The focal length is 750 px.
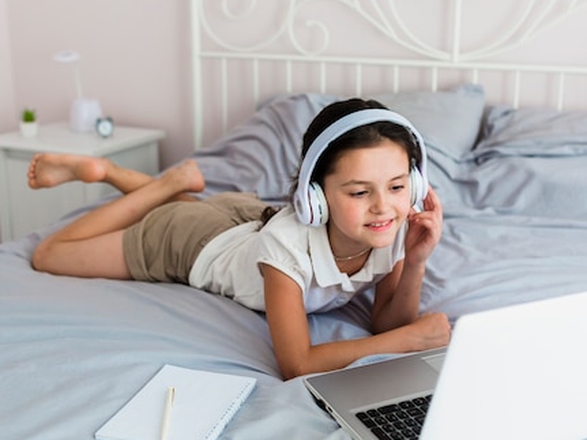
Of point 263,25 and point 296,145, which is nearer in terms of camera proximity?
point 296,145

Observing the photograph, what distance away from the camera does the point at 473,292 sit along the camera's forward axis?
1428mm

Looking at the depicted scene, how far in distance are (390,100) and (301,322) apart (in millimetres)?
1129

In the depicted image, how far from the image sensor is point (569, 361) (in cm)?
78

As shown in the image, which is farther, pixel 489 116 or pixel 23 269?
pixel 489 116

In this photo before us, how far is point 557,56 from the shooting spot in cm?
216

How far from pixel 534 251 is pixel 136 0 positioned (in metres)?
1.73

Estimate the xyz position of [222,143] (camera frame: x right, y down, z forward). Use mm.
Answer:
(-211, -228, 2248)

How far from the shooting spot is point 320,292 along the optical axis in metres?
1.34

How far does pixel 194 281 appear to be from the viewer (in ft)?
5.07

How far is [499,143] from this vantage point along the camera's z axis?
6.61 ft

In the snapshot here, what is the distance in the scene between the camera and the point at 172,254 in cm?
159

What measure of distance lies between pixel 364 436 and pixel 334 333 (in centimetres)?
48

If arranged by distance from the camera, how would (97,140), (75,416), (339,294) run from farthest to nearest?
1. (97,140)
2. (339,294)
3. (75,416)

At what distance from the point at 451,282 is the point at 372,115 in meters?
0.48

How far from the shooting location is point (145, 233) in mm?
1644

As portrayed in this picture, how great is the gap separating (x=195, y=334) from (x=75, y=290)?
0.30 m

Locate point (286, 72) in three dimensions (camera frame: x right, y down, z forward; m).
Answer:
(-0.02, -0.49, 2.49)

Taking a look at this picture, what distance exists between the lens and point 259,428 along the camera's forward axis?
3.05 feet

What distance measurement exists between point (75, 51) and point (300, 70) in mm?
928

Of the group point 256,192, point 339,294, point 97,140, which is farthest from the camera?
point 97,140

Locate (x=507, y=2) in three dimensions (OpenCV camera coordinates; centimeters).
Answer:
(62, -63, 218)
